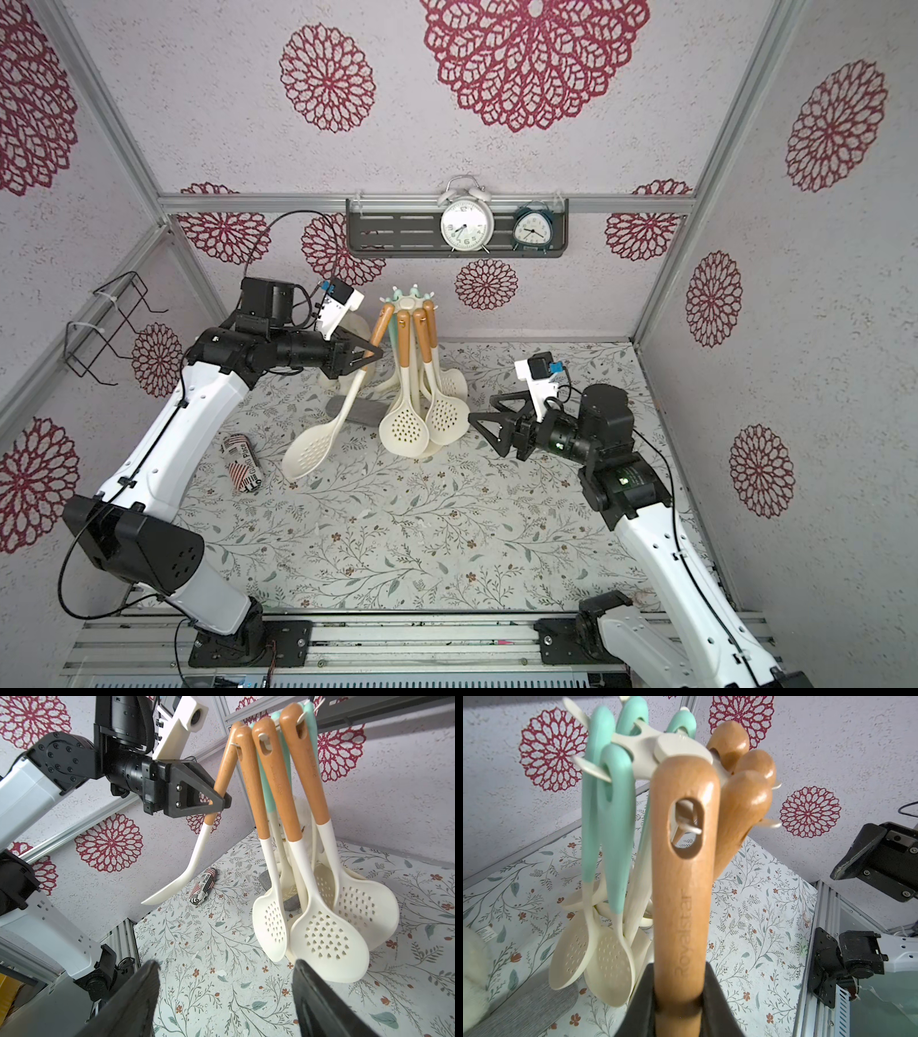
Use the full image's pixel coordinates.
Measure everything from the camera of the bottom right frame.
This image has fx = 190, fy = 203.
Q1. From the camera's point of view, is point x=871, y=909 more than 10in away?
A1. yes

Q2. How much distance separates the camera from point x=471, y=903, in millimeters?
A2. I'd say 342mm.

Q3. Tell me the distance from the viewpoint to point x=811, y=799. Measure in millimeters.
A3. 635mm.

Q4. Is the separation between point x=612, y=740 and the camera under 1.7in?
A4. no

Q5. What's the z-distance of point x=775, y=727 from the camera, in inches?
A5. It's roughly 22.6in from the lens.

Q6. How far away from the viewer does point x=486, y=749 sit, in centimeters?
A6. That's 28.6cm.

